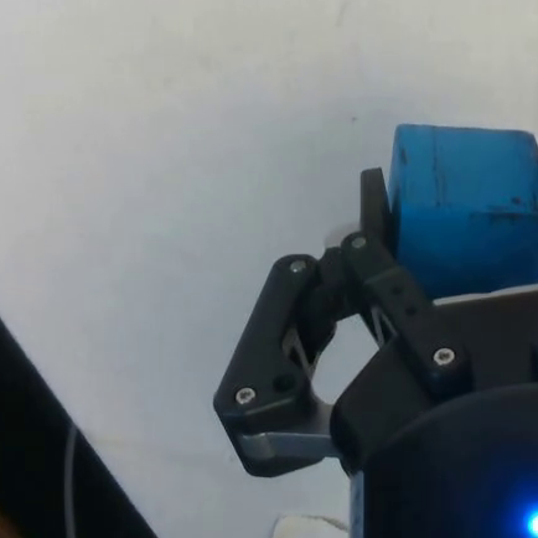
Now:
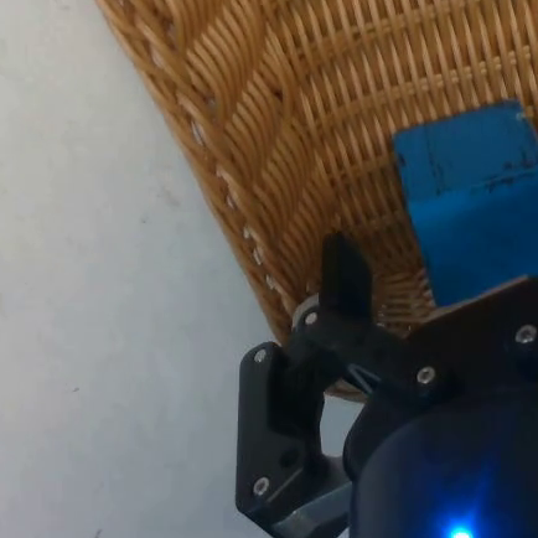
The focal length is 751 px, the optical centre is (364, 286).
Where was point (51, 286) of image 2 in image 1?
[392, 10]
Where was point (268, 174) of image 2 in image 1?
out of view
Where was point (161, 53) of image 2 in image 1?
out of view
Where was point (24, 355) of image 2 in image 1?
[332, 69]
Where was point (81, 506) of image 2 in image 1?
[293, 234]
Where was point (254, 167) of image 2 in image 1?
out of view
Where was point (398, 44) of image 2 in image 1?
out of view
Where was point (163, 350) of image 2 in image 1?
[446, 106]
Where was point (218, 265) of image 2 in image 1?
out of view
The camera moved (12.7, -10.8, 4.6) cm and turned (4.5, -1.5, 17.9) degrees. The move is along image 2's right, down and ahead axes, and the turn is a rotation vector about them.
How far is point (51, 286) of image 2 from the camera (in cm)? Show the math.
In image 1: (392, 10)
Lens distortion: small
Corrected for the turn = (392, 10) rotated by (-4.5, 1.5, -17.9) degrees = (335, 76)
Disparity in x = 335 − 51 = 284 px
Pixels from centre = 335 − 364 = -29 px
Depth = (focal length × move right − pixels from centre × move ahead) ÷ disparity = (751 × 12.7 − (-29) × 4.6) ÷ 284 = (9537.7 − (-133.4)) ÷ 284 = 9671.1 ÷ 284 = 34.1 cm
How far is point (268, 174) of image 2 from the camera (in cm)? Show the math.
In image 1: out of view, so can't triangulate
Depth by eye ≈ 26.9 cm
